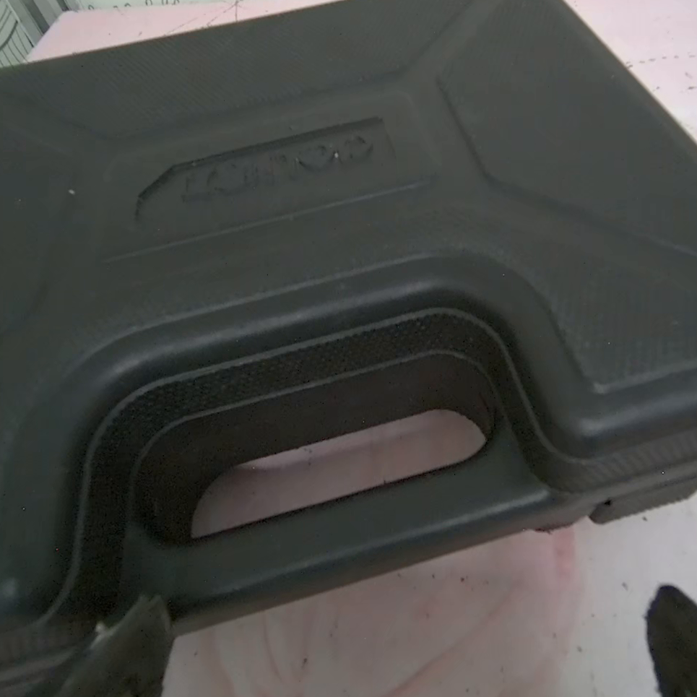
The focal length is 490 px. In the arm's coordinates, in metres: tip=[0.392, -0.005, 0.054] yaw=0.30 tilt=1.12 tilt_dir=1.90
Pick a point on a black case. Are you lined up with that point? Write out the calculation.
Black case: at (214, 247)
Going straight down, the gripper lands at: (422, 645)
Error right in the picture ≈ -0.045 m
Error up in the picture ≈ 0.071 m
Picture right, in the arm's axes = (cos(yaw), sin(yaw)) = (cos(0.30), sin(0.30)) = (0.955, 0.296)
Picture up, in the arm's axes = (-sin(yaw), cos(yaw)) = (-0.296, 0.955)
Move = error right × picture right + error up × picture up = -0.045 × (0.955, 0.296) + 0.071 × (-0.296, 0.955) = (-0.064, 0.054) m
New position = tip + move = (0.392, -0.005) + (-0.064, 0.054) = (0.328, 0.049) m
Length of the move = √((-0.064)² + 0.054²) = 0.084 m
Lined up (within 0.02 m)? 0.084 ≥ 0.02, so no
